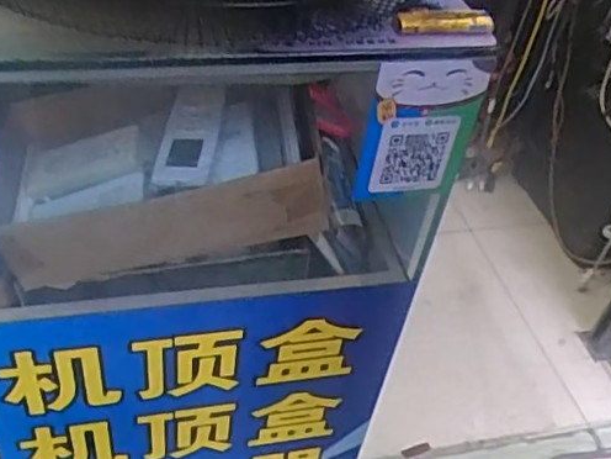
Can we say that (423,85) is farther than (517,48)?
No

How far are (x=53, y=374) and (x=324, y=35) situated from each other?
0.477m

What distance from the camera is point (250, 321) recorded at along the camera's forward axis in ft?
2.530

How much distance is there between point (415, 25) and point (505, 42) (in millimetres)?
1339

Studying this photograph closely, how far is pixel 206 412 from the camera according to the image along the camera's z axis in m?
0.889

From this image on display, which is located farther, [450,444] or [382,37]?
[450,444]

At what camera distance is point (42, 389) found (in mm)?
773

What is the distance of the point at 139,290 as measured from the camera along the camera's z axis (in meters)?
0.729

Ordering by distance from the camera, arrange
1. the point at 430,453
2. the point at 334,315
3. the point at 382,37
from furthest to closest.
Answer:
the point at 430,453, the point at 334,315, the point at 382,37

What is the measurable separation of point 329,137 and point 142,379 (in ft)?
1.203

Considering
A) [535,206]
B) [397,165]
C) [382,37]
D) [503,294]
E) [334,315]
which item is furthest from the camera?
[535,206]

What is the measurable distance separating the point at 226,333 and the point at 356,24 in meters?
0.382

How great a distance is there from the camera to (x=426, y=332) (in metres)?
1.626

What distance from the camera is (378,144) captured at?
2.073ft

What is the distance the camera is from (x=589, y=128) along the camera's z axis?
1.769 m

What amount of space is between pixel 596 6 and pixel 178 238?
125.8 centimetres

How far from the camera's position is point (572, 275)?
182.0 cm

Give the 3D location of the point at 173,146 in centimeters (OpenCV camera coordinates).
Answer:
(-12.5, -7.8, 65.8)

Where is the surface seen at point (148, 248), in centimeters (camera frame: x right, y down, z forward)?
(-15.5, 1.9, 68.7)

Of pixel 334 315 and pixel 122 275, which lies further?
pixel 334 315

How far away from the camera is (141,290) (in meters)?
0.730

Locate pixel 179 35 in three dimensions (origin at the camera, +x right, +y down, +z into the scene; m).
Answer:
(-0.091, -0.140, 0.505)

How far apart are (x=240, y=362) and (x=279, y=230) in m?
0.210
